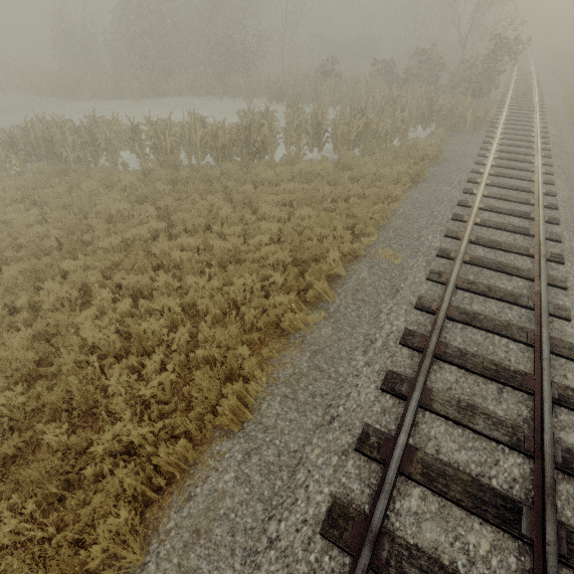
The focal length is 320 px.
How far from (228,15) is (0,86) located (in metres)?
22.6

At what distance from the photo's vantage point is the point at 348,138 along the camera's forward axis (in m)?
14.9

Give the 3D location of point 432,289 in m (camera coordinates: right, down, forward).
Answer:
(2.97, 0.05, 6.66)

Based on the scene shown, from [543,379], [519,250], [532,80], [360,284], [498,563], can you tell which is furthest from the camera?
[532,80]

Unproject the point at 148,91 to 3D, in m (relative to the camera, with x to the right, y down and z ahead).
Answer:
(-11.92, -16.65, 27.73)

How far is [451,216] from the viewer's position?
9.16 meters

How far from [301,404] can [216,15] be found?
34396mm

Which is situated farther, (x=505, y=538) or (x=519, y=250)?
(x=519, y=250)

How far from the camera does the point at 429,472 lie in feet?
12.6

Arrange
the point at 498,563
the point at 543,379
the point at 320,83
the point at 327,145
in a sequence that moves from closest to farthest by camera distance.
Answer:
1. the point at 498,563
2. the point at 543,379
3. the point at 327,145
4. the point at 320,83

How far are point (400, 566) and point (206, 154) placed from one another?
15.6 meters

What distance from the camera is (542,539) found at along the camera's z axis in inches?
131

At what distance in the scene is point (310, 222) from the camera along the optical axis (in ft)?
30.6

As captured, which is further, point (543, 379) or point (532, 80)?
point (532, 80)

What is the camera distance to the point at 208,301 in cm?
680

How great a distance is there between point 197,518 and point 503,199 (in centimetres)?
1118

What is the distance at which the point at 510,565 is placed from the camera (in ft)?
10.6

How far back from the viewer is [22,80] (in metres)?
27.6

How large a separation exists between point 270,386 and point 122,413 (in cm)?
230

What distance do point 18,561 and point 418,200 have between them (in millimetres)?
11494

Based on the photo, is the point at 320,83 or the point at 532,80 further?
the point at 532,80
